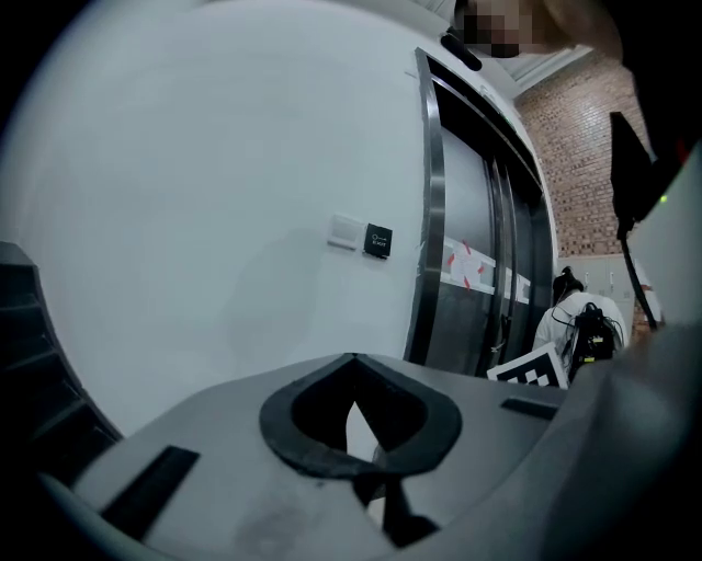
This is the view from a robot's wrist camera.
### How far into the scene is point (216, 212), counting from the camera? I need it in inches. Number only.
14.1

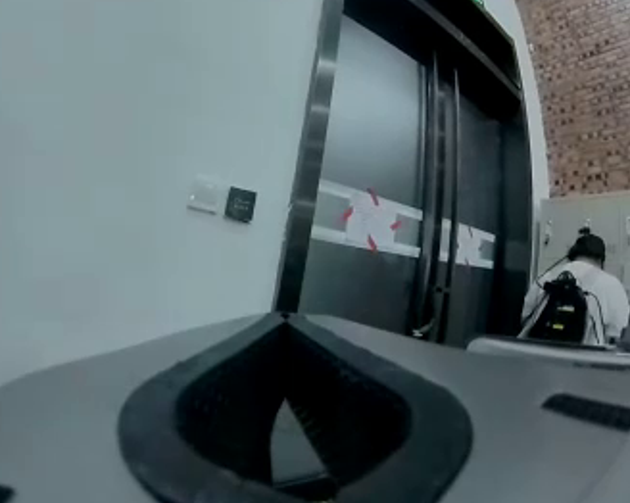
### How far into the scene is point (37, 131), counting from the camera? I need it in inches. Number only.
19.6

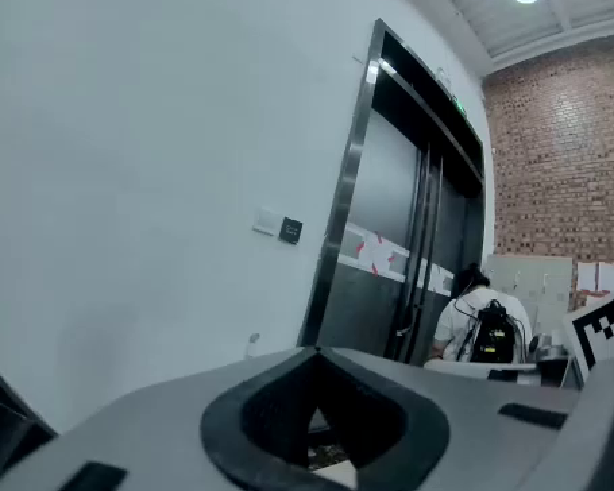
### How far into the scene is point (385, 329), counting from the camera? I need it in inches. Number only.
52.4

